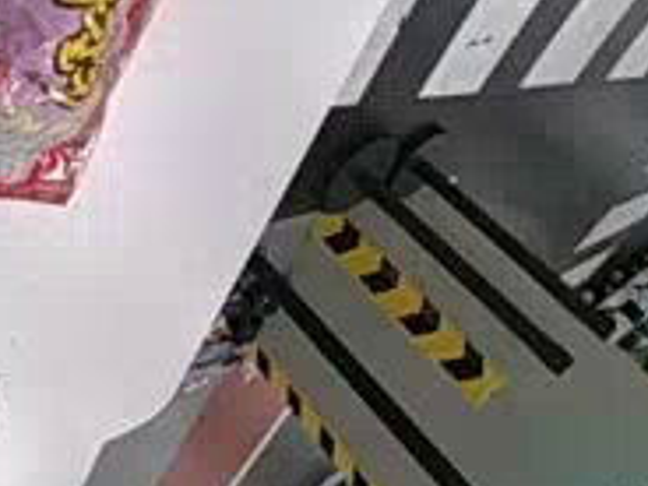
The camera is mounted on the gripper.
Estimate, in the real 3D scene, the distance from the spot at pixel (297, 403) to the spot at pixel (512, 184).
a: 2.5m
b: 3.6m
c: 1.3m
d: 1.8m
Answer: d
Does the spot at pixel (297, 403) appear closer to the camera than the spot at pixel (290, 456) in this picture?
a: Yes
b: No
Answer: a
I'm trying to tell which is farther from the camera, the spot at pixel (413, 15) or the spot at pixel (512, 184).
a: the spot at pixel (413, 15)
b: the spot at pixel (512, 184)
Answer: b
